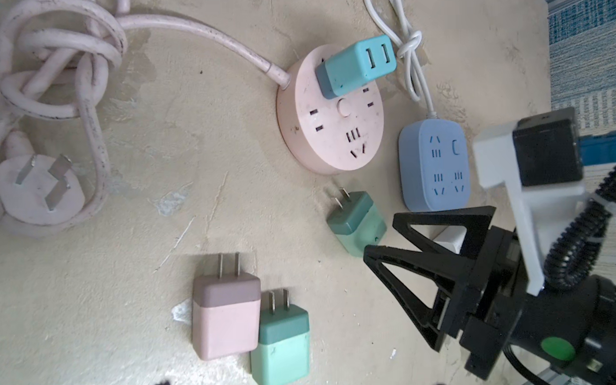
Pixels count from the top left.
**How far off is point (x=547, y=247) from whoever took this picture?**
171 millimetres.

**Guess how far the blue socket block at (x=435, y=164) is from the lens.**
325 millimetres.

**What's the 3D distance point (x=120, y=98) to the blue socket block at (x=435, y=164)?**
293 millimetres.

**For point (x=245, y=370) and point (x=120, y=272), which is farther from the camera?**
Point (x=245, y=370).

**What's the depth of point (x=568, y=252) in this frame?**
158 millimetres.

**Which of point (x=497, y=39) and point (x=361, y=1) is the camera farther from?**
Point (x=497, y=39).

